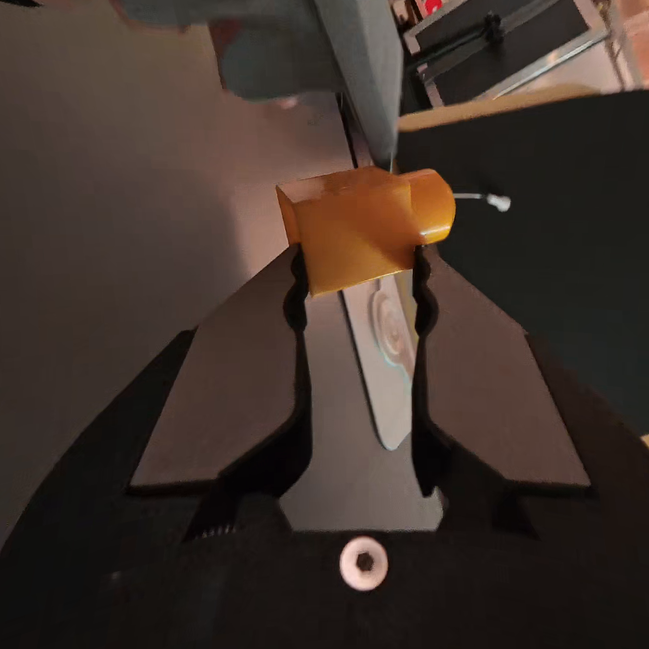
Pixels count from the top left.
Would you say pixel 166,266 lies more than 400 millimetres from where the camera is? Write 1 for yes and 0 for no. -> 0
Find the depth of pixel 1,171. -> 157 millimetres.
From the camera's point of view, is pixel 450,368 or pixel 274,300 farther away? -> Pixel 274,300.
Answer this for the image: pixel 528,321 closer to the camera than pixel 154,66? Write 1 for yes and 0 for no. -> 0
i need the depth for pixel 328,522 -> 286 millimetres.
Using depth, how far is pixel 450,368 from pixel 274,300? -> 48 millimetres.
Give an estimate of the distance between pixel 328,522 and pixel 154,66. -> 307 millimetres.
